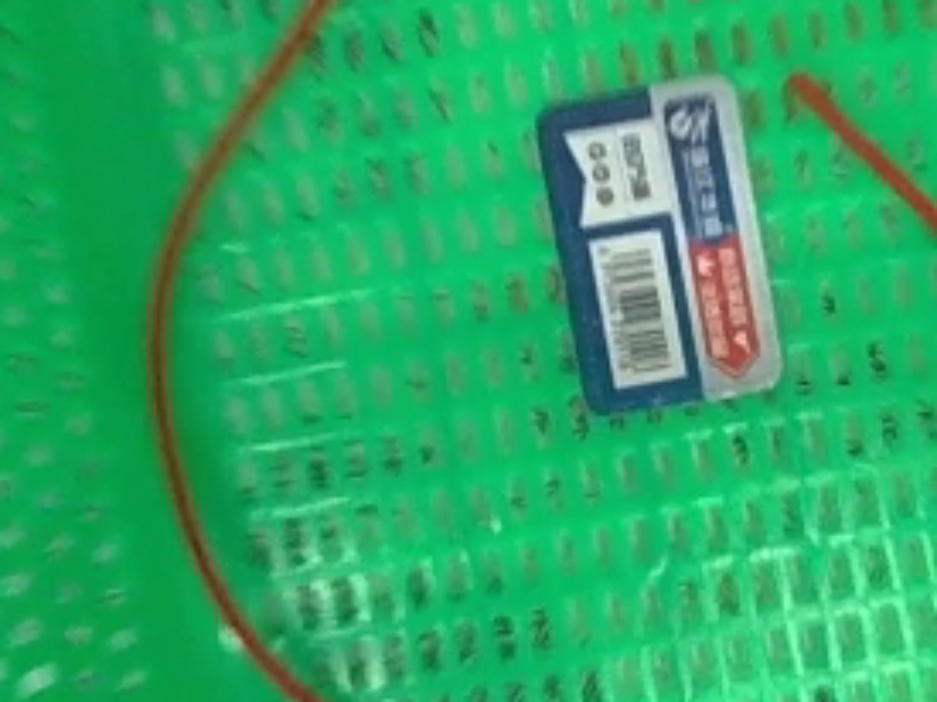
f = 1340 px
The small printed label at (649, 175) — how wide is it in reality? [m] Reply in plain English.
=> The estimated width of the small printed label at (649, 175) is 0.034 m.
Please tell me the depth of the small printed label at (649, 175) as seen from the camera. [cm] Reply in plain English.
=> In camera coordinates, the small printed label at (649, 175) has a depth of 22.9 cm.
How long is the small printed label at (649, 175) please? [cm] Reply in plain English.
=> The longest side of the small printed label at (649, 175) is approximately 5.4 cm.
